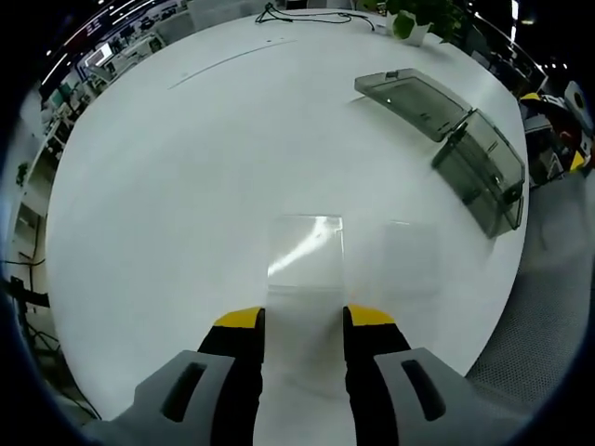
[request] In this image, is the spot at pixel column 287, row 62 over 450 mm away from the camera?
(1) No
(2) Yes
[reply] 1
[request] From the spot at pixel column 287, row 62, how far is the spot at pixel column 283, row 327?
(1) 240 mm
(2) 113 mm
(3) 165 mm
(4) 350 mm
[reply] 4
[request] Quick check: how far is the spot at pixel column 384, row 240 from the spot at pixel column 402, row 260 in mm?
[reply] 22 mm.
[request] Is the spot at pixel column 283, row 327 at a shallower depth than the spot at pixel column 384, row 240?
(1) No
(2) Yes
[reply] 2
